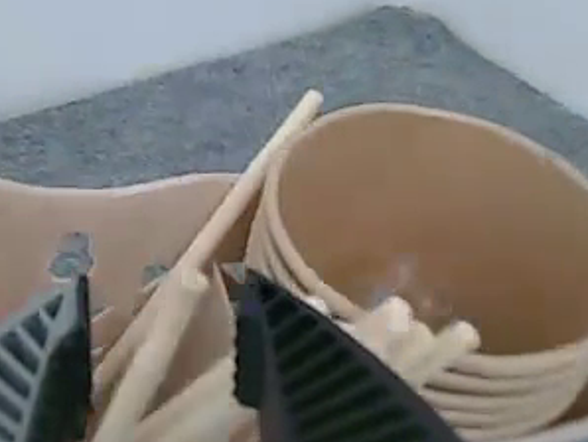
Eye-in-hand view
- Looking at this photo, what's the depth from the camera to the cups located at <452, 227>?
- 23.3cm
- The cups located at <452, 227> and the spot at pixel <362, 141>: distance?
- 3.3cm
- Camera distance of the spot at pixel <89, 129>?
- 48.6cm
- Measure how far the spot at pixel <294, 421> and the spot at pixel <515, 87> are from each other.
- 57.6cm
